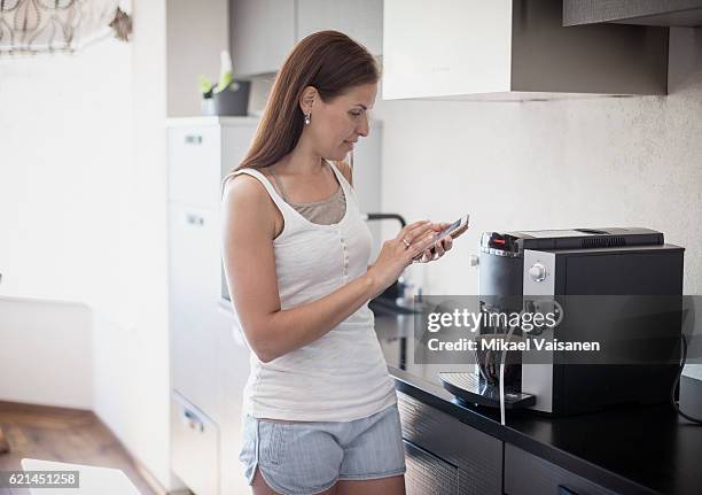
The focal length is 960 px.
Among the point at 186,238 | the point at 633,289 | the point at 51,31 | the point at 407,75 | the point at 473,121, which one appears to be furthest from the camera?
the point at 51,31

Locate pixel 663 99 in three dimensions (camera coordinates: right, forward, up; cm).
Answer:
(72, 220, 34)

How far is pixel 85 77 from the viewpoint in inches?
174

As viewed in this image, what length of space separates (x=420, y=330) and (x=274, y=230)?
107 cm

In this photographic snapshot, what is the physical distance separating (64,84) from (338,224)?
2946 millimetres

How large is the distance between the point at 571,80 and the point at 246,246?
841 millimetres

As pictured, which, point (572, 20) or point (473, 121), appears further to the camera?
point (473, 121)

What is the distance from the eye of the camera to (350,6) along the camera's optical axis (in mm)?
2859

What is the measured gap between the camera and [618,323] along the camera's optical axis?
1926 mm

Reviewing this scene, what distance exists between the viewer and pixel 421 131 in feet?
10.4

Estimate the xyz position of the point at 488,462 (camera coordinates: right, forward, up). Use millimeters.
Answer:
(282, 1968, -442)

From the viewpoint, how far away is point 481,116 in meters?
2.85

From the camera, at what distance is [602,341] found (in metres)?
1.91

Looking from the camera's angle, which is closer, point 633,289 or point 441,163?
point 633,289

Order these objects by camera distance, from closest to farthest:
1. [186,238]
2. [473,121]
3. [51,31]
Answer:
[473,121] → [186,238] → [51,31]

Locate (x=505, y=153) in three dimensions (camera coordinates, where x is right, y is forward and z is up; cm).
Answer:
(45, 277, 27)

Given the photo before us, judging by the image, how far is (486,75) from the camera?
2129mm

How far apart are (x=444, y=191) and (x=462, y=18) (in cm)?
92

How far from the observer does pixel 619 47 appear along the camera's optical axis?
215 centimetres

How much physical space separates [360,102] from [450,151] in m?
1.12

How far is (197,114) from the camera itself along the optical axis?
3771 mm

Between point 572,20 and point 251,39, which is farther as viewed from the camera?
point 251,39

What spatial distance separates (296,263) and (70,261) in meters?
3.07
